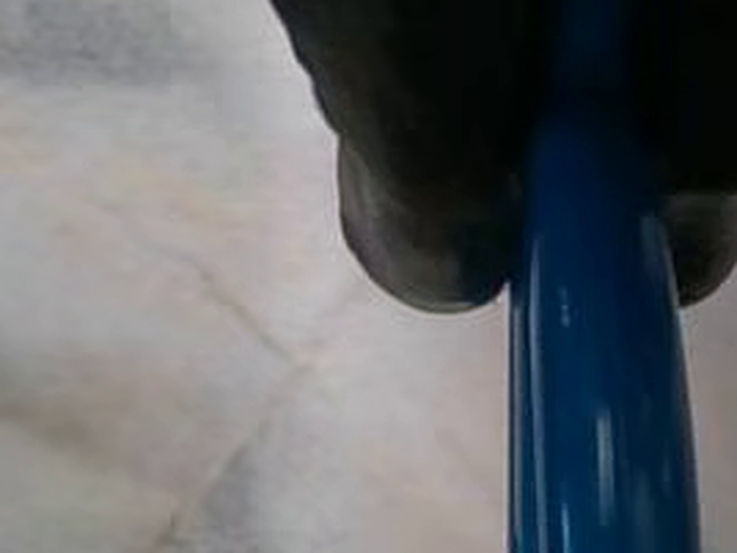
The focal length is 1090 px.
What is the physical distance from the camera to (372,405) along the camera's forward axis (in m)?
0.607

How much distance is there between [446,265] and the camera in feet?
0.279

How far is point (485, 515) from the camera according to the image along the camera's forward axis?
1.956ft

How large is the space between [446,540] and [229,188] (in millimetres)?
228

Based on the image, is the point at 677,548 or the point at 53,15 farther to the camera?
the point at 53,15

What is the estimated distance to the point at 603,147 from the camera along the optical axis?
0.219ft

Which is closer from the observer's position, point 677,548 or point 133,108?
point 677,548

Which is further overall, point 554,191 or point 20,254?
point 20,254

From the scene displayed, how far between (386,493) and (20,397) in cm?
21.2

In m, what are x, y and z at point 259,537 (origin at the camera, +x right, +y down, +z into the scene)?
(-0.060, 0.145, 0.618)

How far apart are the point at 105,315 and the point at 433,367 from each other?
185mm

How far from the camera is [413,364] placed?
60.3 centimetres

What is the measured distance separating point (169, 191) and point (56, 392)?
0.424 ft

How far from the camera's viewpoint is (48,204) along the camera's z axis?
2.096ft

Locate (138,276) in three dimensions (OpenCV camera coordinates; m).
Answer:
(-0.125, 0.000, 0.630)

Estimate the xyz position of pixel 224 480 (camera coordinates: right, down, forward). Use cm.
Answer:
(-7.9, 11.3, 62.1)

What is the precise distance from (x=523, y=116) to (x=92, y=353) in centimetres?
58.8

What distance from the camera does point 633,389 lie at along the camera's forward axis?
0.205 feet

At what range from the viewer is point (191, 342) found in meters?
0.625

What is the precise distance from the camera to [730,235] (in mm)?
84
